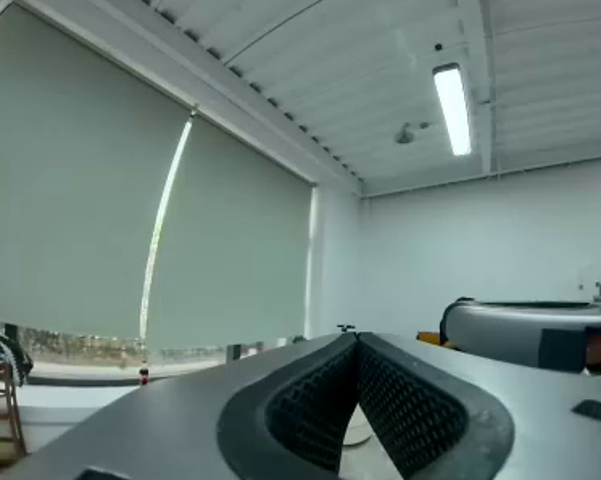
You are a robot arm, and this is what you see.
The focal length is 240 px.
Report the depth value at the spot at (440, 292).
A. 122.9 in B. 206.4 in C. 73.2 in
A.
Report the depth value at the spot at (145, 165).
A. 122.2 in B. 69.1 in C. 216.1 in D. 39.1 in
B.
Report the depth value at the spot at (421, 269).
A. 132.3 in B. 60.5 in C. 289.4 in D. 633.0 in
A.
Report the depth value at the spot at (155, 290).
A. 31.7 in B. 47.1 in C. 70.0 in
C.
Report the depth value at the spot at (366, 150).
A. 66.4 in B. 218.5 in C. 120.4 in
C.
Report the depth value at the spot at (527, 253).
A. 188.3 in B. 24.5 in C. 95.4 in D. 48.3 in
C.
